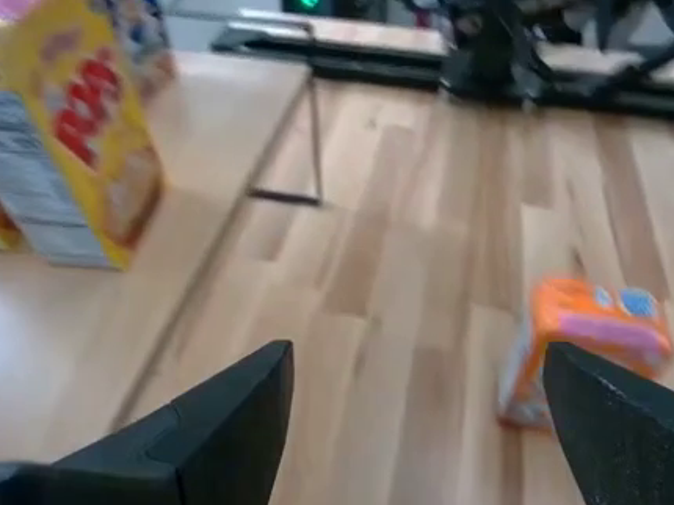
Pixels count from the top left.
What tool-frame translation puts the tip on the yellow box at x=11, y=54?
Along the gripper's own axes, the yellow box at x=11, y=54 is offset from the fingertips by 142 millimeters to the left, 69 millimeters up and 99 millimeters forward.
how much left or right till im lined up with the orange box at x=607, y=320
The left/right displacement of the orange box at x=607, y=320 relative to the tool tip is 115 millimeters to the right.
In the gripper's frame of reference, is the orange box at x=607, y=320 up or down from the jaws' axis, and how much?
In gripper coordinates, the vertical correction needed to align with the orange box at x=607, y=320 is 63 millimeters down.
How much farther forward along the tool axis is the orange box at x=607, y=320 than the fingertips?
Measured along the approach axis, the fingertips are short of the orange box at x=607, y=320 by 159 millimeters.
